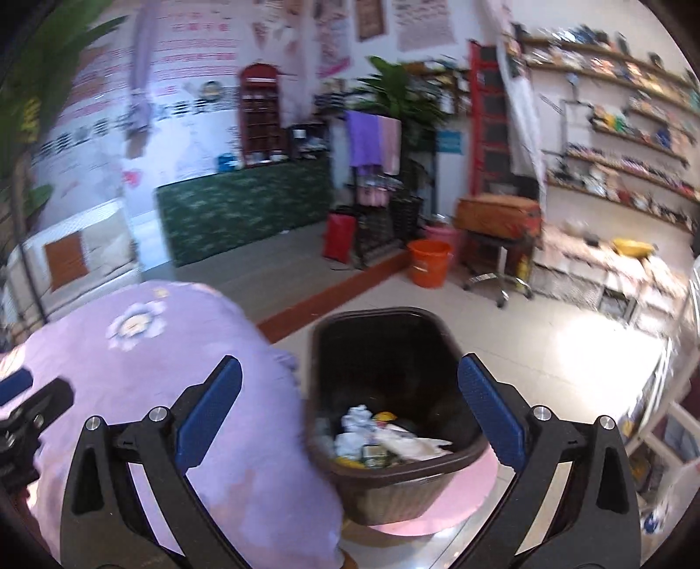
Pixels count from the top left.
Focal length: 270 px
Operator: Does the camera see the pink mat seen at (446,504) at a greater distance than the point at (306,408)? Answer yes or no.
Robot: Yes.
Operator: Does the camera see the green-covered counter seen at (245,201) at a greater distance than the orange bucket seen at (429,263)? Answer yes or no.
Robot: Yes.
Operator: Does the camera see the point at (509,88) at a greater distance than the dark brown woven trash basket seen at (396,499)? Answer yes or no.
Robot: Yes.
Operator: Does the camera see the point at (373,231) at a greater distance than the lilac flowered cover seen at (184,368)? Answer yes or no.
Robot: Yes.
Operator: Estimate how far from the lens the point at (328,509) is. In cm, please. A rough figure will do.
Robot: 22 centimeters.
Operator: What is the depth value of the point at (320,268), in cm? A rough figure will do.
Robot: 179 centimeters.
